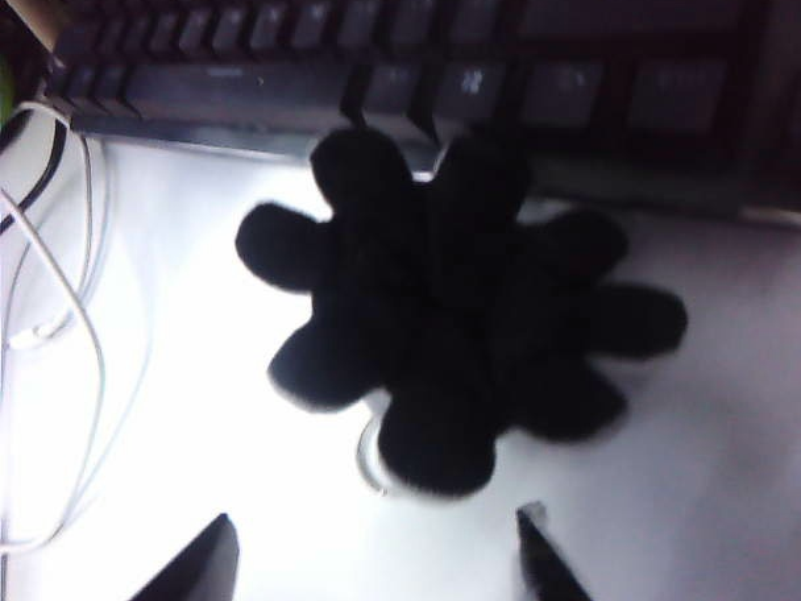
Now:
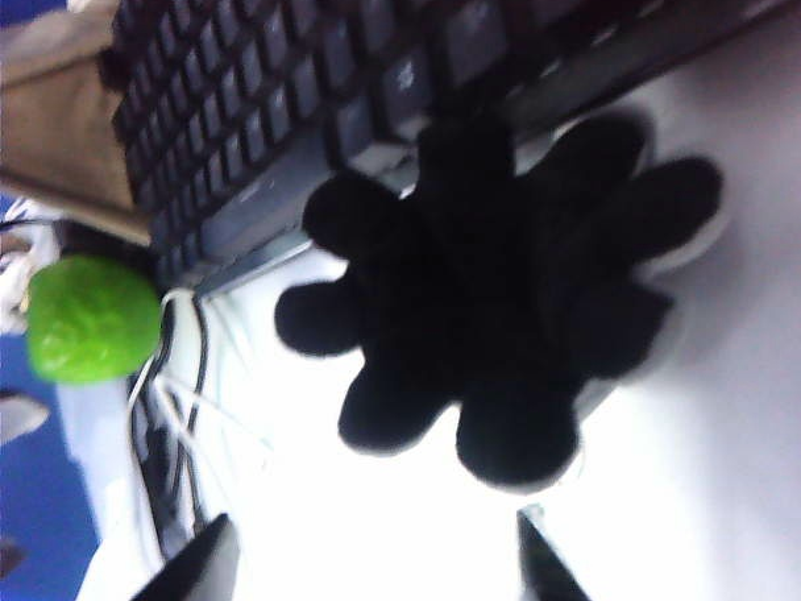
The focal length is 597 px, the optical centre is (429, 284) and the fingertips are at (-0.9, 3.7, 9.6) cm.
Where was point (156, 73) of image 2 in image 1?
out of view
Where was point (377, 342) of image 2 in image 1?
[334, 300]
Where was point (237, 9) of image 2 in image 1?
out of view
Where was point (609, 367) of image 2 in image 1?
[556, 431]
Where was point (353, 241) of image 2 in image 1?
[354, 197]
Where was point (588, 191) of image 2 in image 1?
[571, 271]
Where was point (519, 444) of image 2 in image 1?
[444, 458]
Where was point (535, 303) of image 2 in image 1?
[494, 342]
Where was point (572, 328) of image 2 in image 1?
[527, 382]
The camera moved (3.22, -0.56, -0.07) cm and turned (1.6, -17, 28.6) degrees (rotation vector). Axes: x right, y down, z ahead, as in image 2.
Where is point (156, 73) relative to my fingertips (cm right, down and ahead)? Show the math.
In image 1: out of view, so can't triangulate
Estimated depth ~ 24.7 cm
Right of the camera ~ -11.2 cm
Down from the camera ~ -8.6 cm
Offset = (right, down, depth) - fingertips = (-11.2, -8.6, 24.7) - (-0.9, 3.7, 9.6) = (-10.3, -12.3, 15.1) cm
Is that point where the fingertips would close? no
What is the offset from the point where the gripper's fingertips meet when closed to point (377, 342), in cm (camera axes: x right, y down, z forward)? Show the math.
In image 1: (334, 300)
Lens distortion: small
Without the rotation = (334, 300) rotated by (-1.6, 17, -28.6) degrees = (529, 316)
Parallax in x = 529 - 377 = 152 px
Pixels from centre = 529 - 429 = 100 px
Depth = (focal length * move right - pixels from centre * move ahead) / parallax = (597 * 3.22 - 100 * (-0.07)) / 152 = (1922.34 - (-7)) / 152 = 1929.34 / 152 = 12.7 cm
Right of the camera = (x - centre x) * depth / focal length = (377 - 429) * 12.7 / 597 = -1.1 cm
Down from the camera = (y - centre y) * depth / focal length = (342 - 284) * 12.7 / 597 = 1.2 cm
Offset = (right, down, depth) - fingertips = (-1.1, 1.2, 12.7) - (-0.9, 3.7, 9.6) = (-0.2, -2.5, 3.1) cm
Is that point where the fingertips would close? no
